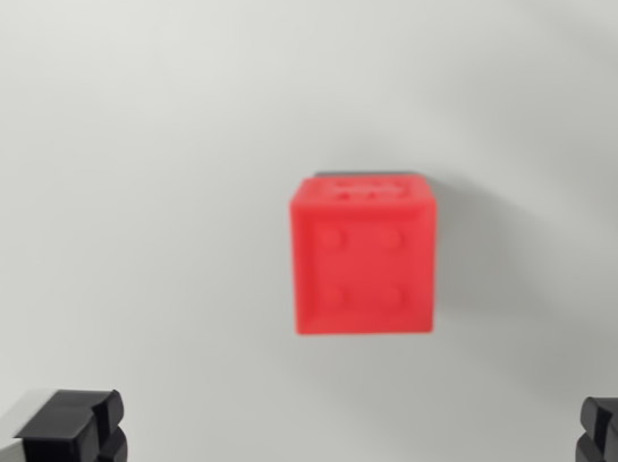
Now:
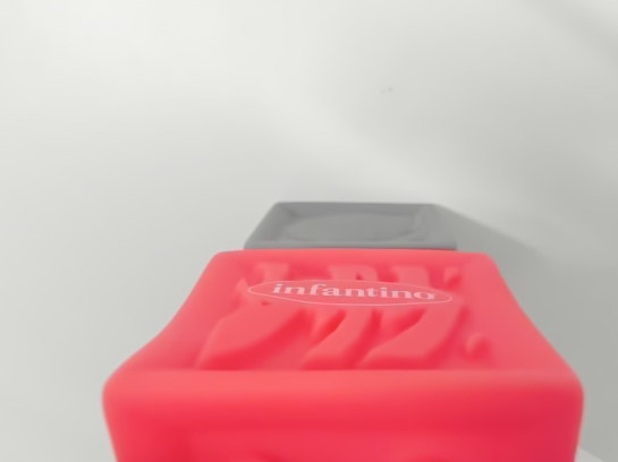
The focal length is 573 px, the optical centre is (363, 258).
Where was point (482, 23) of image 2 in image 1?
[437, 60]
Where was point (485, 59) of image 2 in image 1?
[440, 81]
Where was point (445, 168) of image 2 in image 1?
[418, 148]
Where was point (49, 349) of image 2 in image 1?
[172, 268]
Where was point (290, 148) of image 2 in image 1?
[324, 138]
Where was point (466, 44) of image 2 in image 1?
[428, 73]
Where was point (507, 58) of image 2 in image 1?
[453, 81]
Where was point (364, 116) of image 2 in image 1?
[368, 117]
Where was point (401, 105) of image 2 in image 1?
[391, 110]
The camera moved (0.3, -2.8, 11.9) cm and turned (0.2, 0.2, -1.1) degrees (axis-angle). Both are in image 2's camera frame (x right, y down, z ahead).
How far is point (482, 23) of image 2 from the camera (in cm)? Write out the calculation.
Match in image 1: (437, 60)
Lens distortion: small
Corrected for the turn = (437, 60) rotated by (-0.2, -0.2, 1.1) degrees = (439, 64)
Disparity in x = 439 - 482 = -43 px
Pixels from centre = 439 - 363 = 76 px
Depth = (focal length · move right - pixels from centre · move ahead) / disparity = (573 · 0.3 - 76 · 11.9) / (-43) = (171.9 - 904.4) / (-43) = -732.5 / (-43) = 17.0 cm
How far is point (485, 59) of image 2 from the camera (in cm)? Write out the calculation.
Match in image 1: (440, 81)
Lens distortion: small
Corrected for the turn = (440, 81) rotated by (-0.2, -0.2, 1.1) degrees = (441, 85)
Disparity in x = 441 - 485 = -44 px
Pixels from centre = 441 - 363 = 78 px
Depth = (focal length · move right - pixels from centre · move ahead) / disparity = (573 · 0.3 - 78 · 11.9) / (-44) = (171.9 - 928.2) / (-44) = -756.3 / (-44) = 17.2 cm
